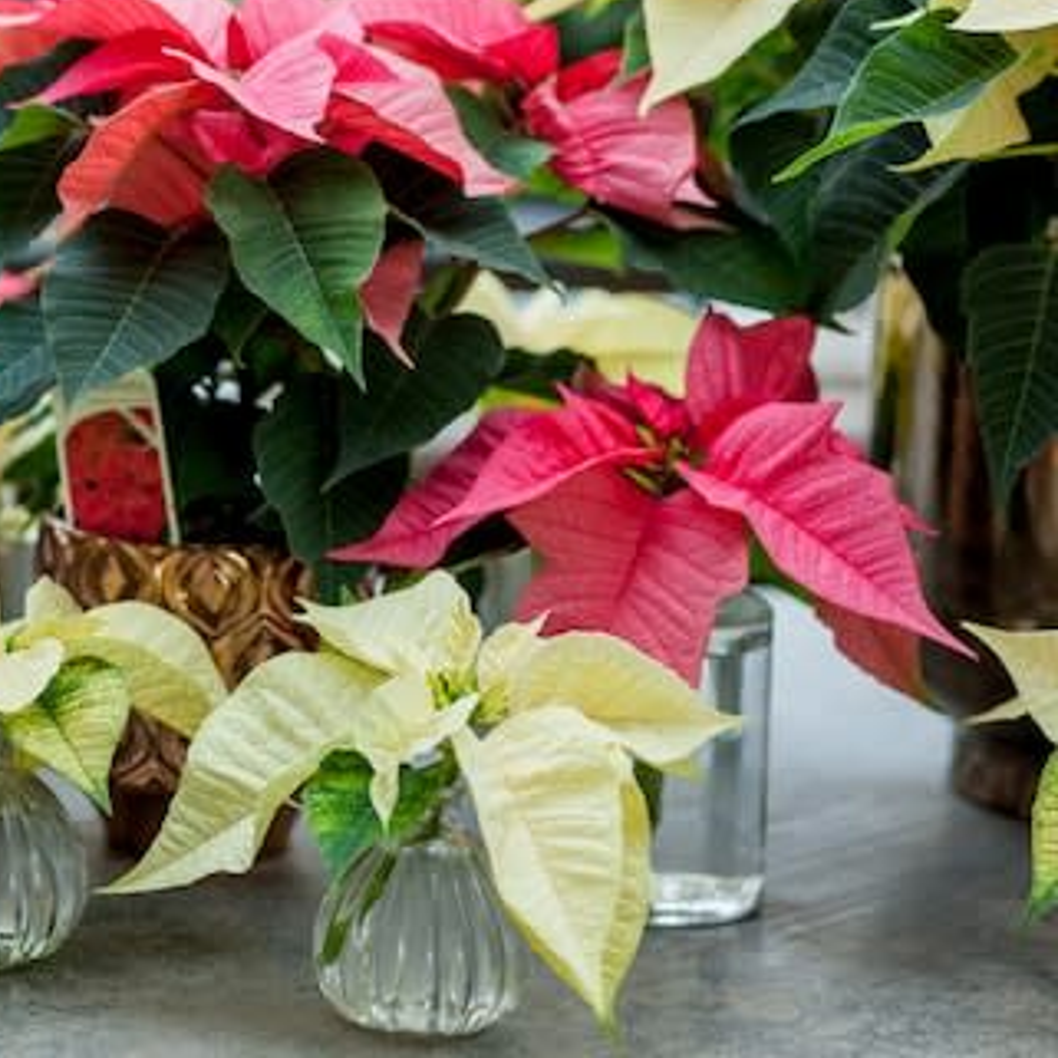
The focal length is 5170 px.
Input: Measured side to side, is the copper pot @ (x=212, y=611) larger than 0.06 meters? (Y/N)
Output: Y.
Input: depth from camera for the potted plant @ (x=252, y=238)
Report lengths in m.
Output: 1.8 meters.
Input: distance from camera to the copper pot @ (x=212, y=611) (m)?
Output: 1.9 meters.
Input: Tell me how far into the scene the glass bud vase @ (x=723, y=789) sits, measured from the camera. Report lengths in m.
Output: 1.9 meters.
